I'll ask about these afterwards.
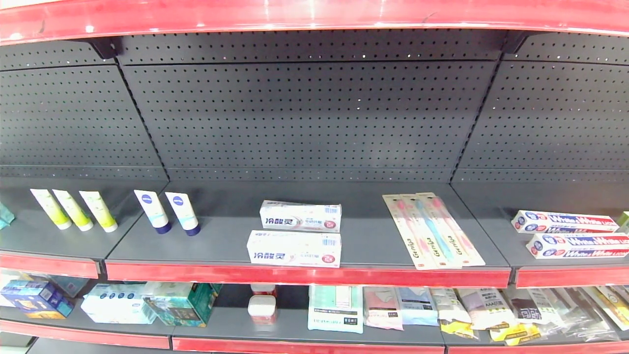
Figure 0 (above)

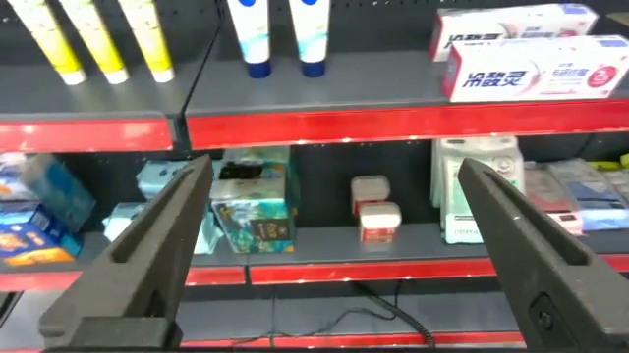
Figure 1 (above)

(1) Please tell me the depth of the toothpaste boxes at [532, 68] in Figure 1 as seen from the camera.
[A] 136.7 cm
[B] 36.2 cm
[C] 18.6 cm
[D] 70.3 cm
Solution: B
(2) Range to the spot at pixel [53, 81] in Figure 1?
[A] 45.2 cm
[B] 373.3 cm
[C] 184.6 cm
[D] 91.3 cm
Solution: A
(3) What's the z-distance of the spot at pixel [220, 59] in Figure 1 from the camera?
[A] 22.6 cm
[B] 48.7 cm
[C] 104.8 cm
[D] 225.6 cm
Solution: B
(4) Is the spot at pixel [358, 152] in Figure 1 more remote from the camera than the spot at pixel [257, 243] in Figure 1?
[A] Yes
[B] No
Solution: A
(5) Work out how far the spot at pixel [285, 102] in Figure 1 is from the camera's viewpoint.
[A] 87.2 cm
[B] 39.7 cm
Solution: B
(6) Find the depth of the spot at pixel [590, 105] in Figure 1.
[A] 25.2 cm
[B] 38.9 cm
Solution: B
